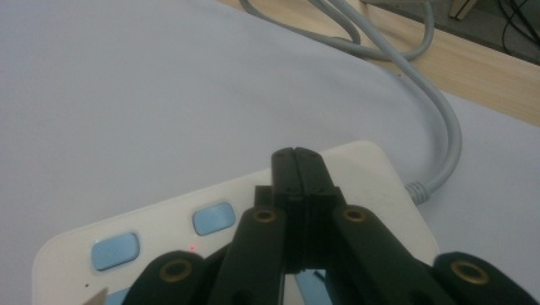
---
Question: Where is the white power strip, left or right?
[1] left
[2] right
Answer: [1]

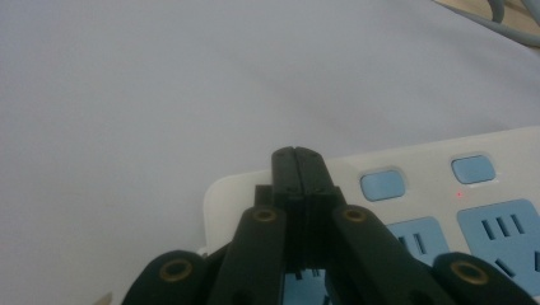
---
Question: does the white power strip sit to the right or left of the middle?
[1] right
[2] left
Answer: [1]

